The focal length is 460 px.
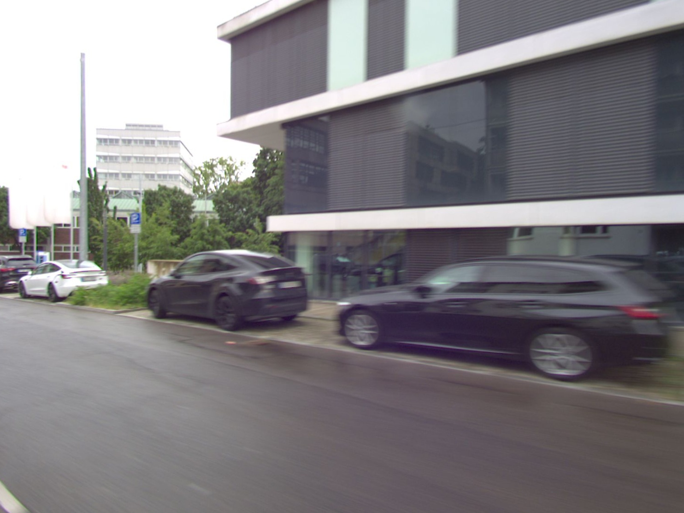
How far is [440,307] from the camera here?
6.55 m

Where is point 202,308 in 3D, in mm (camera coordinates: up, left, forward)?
(-1096, 3029, 9731)

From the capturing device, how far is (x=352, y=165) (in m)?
13.7

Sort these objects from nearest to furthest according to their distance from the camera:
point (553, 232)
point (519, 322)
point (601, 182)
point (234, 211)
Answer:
point (519, 322)
point (601, 182)
point (553, 232)
point (234, 211)

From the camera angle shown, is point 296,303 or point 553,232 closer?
point 296,303

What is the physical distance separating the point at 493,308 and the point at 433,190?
6.52 m

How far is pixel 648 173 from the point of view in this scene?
31.5ft

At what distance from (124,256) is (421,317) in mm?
37939

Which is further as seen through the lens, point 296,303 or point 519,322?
point 296,303

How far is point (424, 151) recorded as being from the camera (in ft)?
40.3

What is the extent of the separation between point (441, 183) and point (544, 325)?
22.3 ft

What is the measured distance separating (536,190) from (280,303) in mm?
6294

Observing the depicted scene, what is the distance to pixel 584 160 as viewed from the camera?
10.2 meters

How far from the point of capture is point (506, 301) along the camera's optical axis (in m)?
6.04

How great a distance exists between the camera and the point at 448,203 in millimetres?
12079

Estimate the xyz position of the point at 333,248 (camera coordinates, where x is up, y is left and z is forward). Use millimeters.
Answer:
(253, 288, 14327)

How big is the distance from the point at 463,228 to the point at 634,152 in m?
3.75

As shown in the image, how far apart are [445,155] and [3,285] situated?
19.1m

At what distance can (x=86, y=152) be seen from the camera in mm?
19011

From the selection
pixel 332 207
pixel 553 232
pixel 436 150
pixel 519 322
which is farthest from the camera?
pixel 332 207

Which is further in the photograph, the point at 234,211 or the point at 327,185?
the point at 234,211

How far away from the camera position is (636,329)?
5.31 m

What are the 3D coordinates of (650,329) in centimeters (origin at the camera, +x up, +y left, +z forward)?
(-76, -328, 524)
